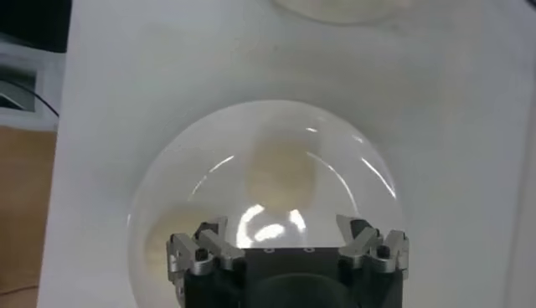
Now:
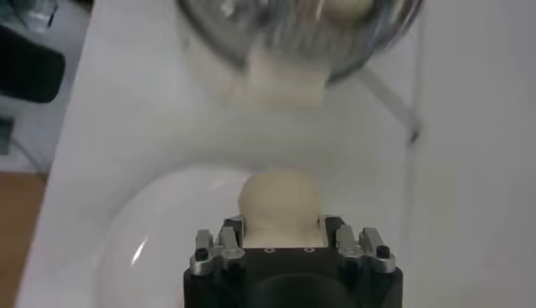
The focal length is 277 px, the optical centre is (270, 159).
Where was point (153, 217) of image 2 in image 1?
[193, 174]
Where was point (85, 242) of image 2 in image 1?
[111, 206]
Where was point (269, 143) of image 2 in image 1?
[341, 73]
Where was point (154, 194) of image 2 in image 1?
[192, 144]
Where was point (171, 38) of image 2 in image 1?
out of view
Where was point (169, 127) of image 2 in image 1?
[206, 52]
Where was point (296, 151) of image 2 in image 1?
[377, 83]
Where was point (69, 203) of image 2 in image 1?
[85, 157]
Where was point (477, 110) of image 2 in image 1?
out of view
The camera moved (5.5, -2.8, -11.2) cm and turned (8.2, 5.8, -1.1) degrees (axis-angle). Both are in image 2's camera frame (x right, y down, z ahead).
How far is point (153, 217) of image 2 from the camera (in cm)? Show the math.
In image 1: (193, 174)
Lens distortion: small
Without the rotation = (193, 174) rotated by (-8.2, -5.8, 1.1) degrees = (159, 214)
Disparity in x = 159 - 153 = 6 px, too small to triangulate
Depth ≈ 40.0 cm
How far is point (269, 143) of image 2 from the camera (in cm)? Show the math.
In image 1: (341, 73)
Lens distortion: small
Without the rotation = (341, 73) rotated by (-8.2, -5.8, 1.1) degrees = (311, 117)
Disparity in x = 311 - 269 = 42 px
Pixels from centre = 311 - 270 = 41 px
Depth = (focal length × move right - pixels from centre × move ahead) / disparity = (277 × 5.5 - 41 × (-11.2)) / 42 = (1523.5 - (-459.2)) / 42 = 1982.7 / 42 = 47.2 cm
